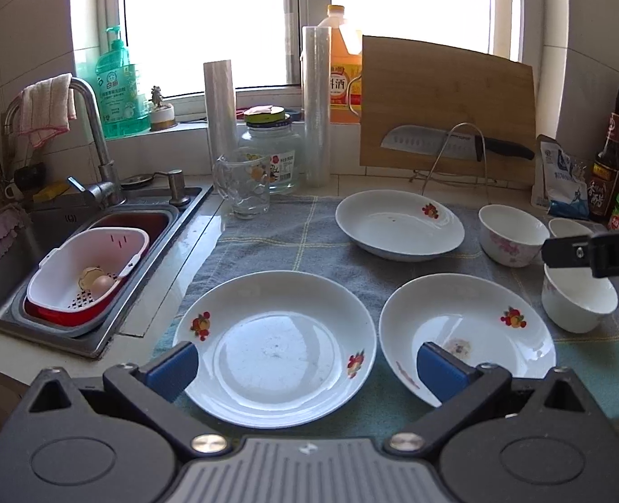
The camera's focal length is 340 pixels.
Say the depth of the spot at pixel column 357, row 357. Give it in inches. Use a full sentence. The spot at pixel column 357, row 357 sits 11.0 inches from the camera.
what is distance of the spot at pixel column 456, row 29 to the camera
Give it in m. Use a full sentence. The spot at pixel column 456, row 29 has a depth from the camera of 0.624 metres.
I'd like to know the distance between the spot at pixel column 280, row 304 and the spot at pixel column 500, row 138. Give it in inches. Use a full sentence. Measured point to point, the spot at pixel column 280, row 304 and the spot at pixel column 500, row 138 are 20.1 inches apart.
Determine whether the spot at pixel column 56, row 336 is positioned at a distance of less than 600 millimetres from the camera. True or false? True.
